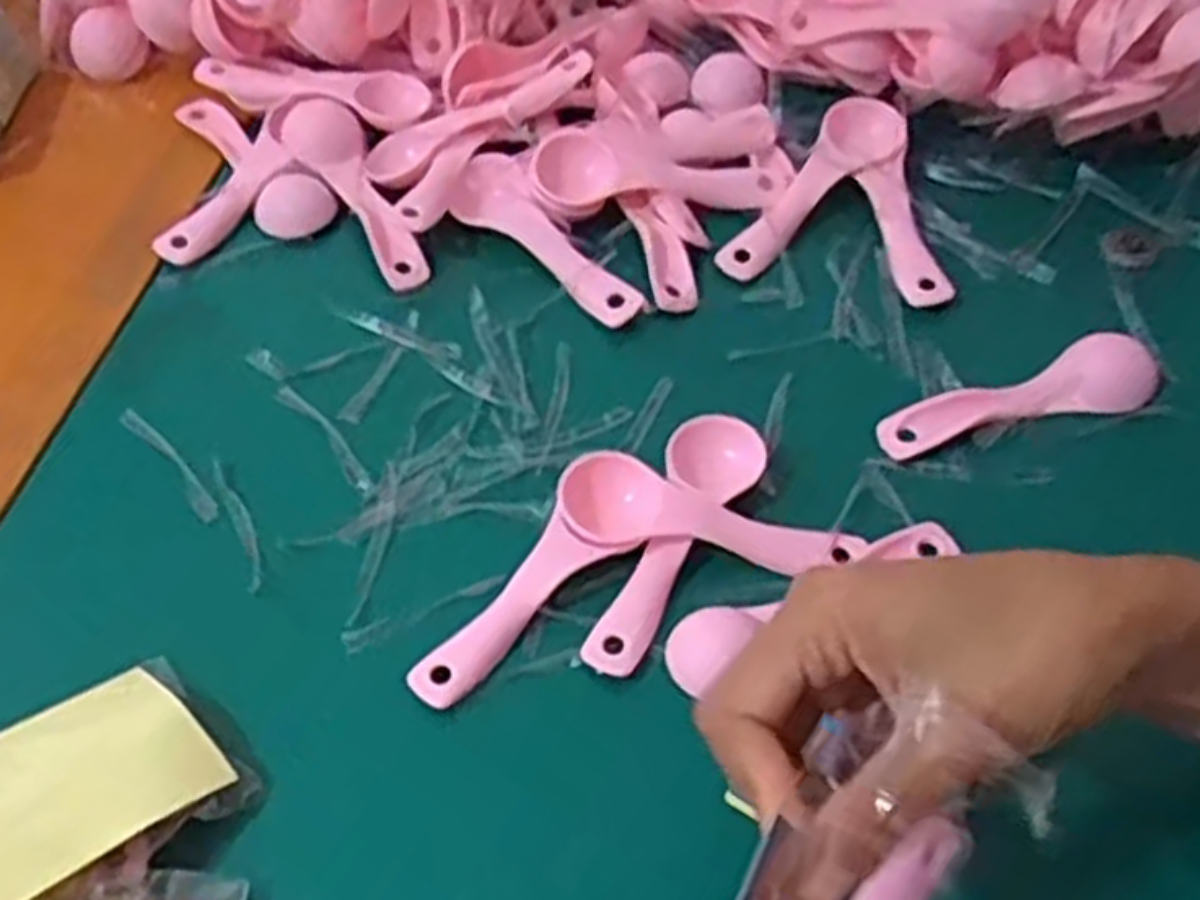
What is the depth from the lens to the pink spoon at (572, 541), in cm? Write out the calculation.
Opposite edges: (635, 457), (438, 711)
Real size across the view ≈ 11.4 cm
Size in pixels = √((635 − 438)² + (711 − 457)²) = 321 px
Focal length ≈ 1180 px
Distance from the camera = focal length × real size / size in pixels = 1180 × 11.4 / 321 = 41.9 cm
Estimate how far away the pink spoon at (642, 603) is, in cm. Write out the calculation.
Opposite edges: (740, 420), (581, 662)
Real size across the view ≈ 10.6 cm
Size in pixels = √((740 − 581)² + (662 − 420)²) = 290 px
Distance from the camera = focal length × real size / size in pixels = 1180 × 10.6 / 290 = 43.1 cm
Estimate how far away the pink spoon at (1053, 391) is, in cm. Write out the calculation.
Opposite edges: (875, 427), (1160, 367)
Real size across the view ≈ 11.3 cm
Size in pixels = √((1160 − 875)² + (427 − 367)²) = 291 px
Distance from the camera = focal length × real size / size in pixels = 1180 × 11.3 / 291 = 45.8 cm
